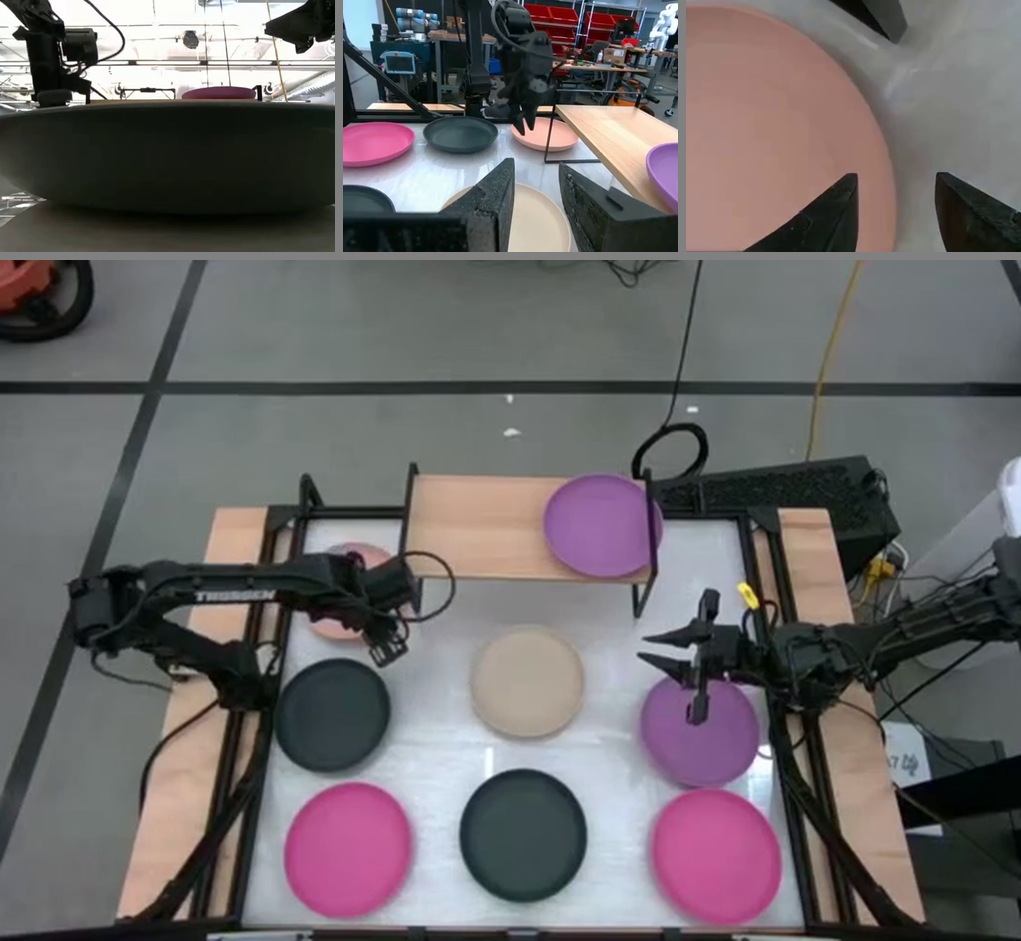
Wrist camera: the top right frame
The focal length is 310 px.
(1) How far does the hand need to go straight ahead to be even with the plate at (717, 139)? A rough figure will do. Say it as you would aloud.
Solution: Nine centimetres.
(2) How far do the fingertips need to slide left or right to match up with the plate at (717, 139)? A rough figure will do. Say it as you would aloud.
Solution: Left by eleven centimetres.
